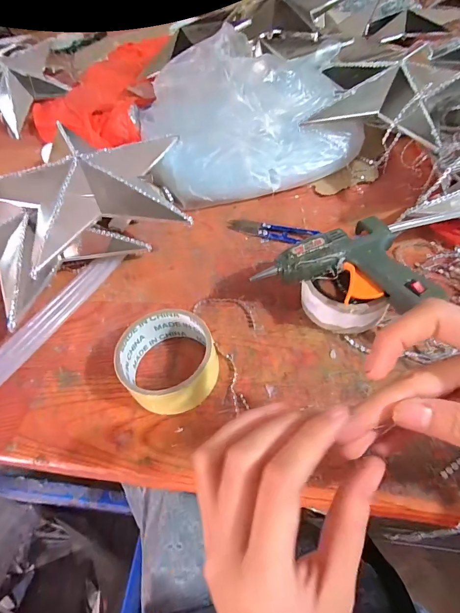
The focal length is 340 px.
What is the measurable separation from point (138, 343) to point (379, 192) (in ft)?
1.201

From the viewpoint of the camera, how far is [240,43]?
477mm

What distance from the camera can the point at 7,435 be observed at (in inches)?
12.22

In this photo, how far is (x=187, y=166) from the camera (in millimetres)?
453

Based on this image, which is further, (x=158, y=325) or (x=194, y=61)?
(x=194, y=61)

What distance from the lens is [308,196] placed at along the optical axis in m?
0.472

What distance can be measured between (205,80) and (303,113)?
154 millimetres

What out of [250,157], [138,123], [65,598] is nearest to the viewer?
[250,157]

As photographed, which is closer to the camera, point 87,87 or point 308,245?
point 308,245

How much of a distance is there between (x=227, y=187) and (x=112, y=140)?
25.5cm

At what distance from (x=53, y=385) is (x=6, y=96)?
0.664 m

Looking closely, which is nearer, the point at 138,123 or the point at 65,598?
the point at 138,123

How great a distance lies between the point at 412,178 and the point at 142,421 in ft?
1.519

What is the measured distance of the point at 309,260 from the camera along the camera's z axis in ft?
1.009

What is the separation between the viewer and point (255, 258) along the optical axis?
16.17 inches

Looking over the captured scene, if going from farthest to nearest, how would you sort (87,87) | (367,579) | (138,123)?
(87,87), (138,123), (367,579)

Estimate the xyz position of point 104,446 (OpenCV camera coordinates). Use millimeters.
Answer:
(-108, 121, 295)

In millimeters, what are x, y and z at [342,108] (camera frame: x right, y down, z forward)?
(141, -250, 433)

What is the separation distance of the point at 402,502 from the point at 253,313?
0.202 metres

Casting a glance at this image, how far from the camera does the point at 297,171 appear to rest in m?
0.454

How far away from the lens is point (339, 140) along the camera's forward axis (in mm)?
450

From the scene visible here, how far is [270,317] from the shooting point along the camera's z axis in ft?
1.167

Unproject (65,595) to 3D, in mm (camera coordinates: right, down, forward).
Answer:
(-401, 703, 836)
